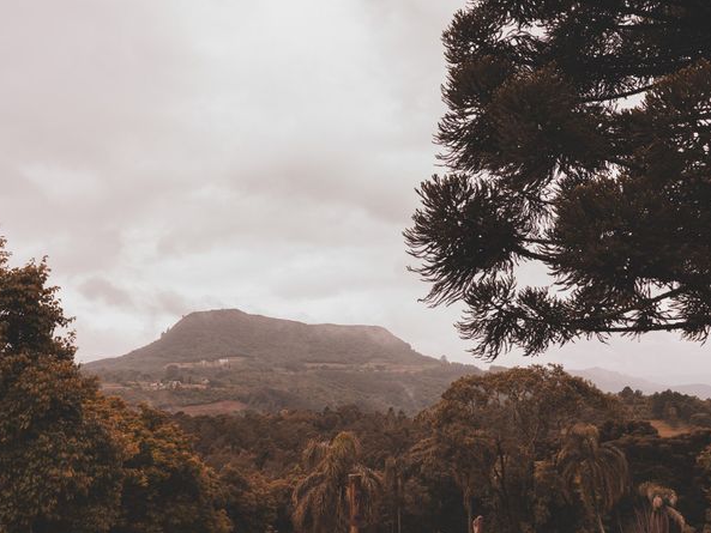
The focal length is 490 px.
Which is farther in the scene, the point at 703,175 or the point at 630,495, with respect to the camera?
the point at 630,495

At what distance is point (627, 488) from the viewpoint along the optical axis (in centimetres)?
2411

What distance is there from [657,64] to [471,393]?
19.3 metres

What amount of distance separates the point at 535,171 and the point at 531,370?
61.0 ft

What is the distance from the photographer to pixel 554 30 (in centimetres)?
694

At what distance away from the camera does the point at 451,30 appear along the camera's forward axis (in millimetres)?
7275

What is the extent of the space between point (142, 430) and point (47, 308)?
10.2 metres

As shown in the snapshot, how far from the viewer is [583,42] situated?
6728mm

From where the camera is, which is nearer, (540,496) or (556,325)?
(556,325)

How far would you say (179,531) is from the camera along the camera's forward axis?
21519mm

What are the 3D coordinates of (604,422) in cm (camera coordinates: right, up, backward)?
(1885, -1177, -3698)

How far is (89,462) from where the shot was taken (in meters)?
11.8

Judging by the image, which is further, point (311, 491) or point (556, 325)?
point (311, 491)

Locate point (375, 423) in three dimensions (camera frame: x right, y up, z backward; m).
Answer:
(2.77, -21.02, -66.11)

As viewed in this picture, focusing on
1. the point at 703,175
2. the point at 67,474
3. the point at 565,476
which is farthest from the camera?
the point at 565,476

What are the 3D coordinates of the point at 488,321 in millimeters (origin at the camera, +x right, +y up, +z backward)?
(1717, -711, -6333)

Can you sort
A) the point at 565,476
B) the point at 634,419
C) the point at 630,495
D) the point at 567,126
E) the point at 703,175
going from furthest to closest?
1. the point at 634,419
2. the point at 630,495
3. the point at 565,476
4. the point at 567,126
5. the point at 703,175

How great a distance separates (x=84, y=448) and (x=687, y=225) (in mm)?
12423

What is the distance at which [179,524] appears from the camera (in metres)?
20.9

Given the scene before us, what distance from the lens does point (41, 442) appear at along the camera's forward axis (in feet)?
34.8

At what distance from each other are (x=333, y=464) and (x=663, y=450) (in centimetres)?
2861

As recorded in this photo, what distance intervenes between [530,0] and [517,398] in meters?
19.2

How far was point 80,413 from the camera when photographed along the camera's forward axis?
38.9ft
